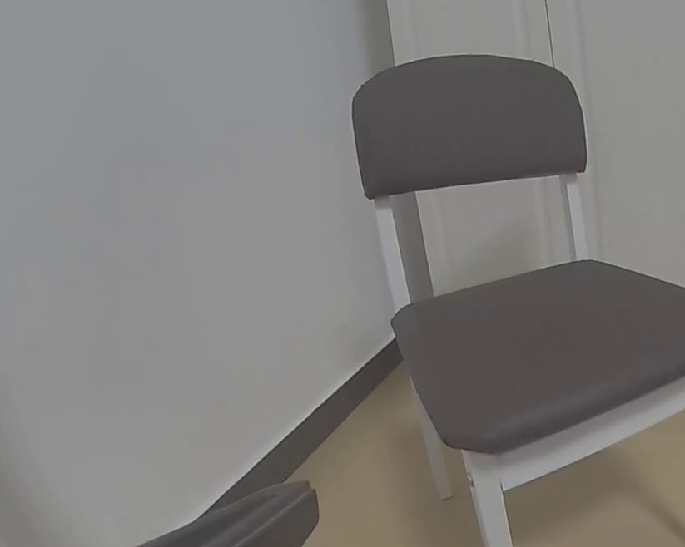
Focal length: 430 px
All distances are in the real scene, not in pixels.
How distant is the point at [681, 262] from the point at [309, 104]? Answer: 39.6 inches
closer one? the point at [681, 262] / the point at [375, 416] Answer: the point at [681, 262]
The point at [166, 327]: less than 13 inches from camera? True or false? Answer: false
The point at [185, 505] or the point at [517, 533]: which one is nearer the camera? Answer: the point at [517, 533]
